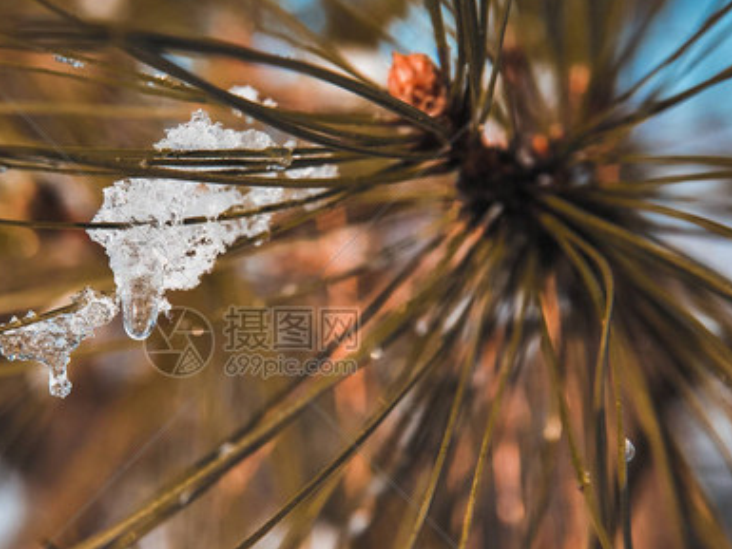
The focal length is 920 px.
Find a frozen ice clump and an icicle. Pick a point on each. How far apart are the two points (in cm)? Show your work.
Frozen ice clump: pixel (168, 213), depth ≈ 12.2 cm
Icicle: pixel (57, 337), depth ≈ 12.4 cm
Offset across the image ≈ 2.2 cm
Depth offset = 12.4 − 12.2 = 0.2 cm
Total distance = √(offset across the image² + depth offset²) = √(2.2² + 0.2²) = 2.2 cm
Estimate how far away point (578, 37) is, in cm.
18.0
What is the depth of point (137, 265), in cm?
12.3
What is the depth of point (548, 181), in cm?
14.7
